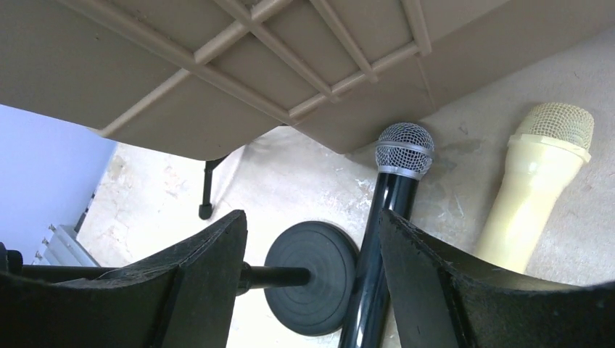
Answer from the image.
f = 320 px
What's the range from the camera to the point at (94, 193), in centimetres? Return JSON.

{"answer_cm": 58.2}

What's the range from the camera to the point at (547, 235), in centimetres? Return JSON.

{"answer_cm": 23.4}

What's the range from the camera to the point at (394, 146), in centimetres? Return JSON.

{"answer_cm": 25.8}

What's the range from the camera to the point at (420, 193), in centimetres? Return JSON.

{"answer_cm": 28.8}

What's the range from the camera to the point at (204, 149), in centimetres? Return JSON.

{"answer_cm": 13.7}

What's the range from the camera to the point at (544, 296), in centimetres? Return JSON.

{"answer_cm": 4.5}

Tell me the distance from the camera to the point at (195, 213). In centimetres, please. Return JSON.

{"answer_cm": 42.8}

